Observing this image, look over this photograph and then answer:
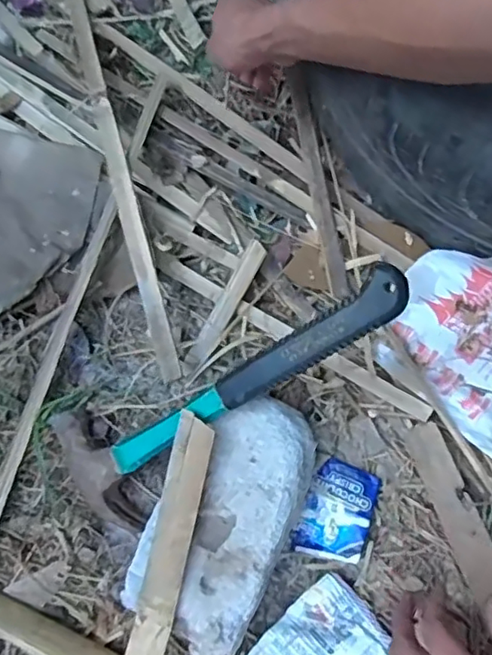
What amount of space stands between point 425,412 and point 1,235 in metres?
0.458

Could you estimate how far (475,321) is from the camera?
1.818 ft

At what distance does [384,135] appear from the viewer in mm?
484

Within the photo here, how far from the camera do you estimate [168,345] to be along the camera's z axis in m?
0.551

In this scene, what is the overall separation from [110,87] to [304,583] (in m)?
0.543

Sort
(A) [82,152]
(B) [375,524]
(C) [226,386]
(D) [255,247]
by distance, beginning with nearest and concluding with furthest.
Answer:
(C) [226,386]
(B) [375,524]
(D) [255,247]
(A) [82,152]

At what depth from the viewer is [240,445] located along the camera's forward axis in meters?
0.489

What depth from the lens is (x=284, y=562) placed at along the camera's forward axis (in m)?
0.523

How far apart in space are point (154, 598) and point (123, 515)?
0.291 feet

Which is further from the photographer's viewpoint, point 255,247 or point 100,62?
point 100,62

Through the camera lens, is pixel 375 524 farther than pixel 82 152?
No

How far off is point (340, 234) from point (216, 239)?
133mm

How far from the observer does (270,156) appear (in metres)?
0.649

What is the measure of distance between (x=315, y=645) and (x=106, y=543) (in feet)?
0.658

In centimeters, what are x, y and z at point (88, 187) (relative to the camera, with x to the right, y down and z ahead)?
(-16.0, -14.7, 62.8)

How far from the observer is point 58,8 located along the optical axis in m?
0.684

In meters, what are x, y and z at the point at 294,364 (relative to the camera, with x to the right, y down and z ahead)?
(0.039, 0.027, 0.443)

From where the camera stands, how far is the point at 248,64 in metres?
0.518

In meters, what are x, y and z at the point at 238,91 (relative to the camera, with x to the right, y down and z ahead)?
(-0.005, -0.265, 0.663)

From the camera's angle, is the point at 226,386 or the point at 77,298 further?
the point at 77,298

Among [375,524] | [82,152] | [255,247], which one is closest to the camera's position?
[375,524]

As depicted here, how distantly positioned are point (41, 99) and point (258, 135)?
242mm

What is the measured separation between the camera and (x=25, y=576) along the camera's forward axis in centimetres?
52.4
